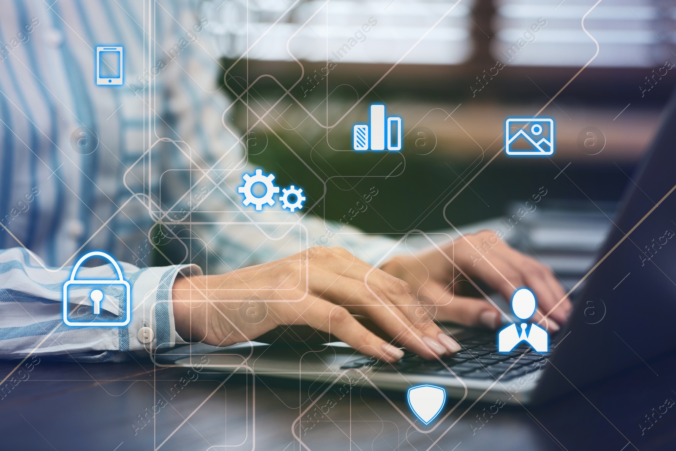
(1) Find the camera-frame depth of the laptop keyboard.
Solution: 367 mm
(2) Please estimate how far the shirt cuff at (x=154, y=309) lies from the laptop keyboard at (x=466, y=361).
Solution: 196 mm
